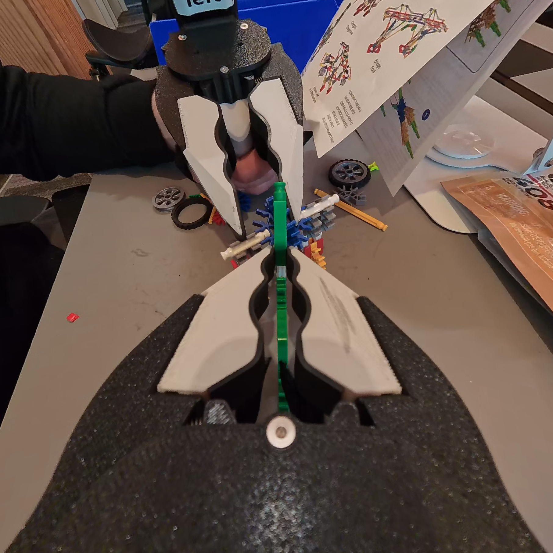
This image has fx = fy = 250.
Q: how far away is pixel (213, 396) from the camera in this shot
Report lengths in centimetres. Roughly is fine. Number only.
A: 6
Q: Measure how much further back the wheel seen at (348, 172) is relative to the instruction sheet seen at (386, 61). Report lengths in centimetres. Roughly is fine. Number only.
A: 13
Q: What's the distance from my viewpoint to the green rod seen at (280, 223) in centimetres? Roughly is fine. Number only.
A: 13
Q: Which one is less deep in the scene, the loose black tyre seen at (190, 215) or pixel (424, 226)?
A: pixel (424, 226)
Q: am i right that pixel (416, 270) is further from camera than pixel (380, 38)
A: Yes
Q: Tell me the distance from the camera to pixel (19, 177). Report lengths in centimetres. Roughly is fine. Number only.
A: 180
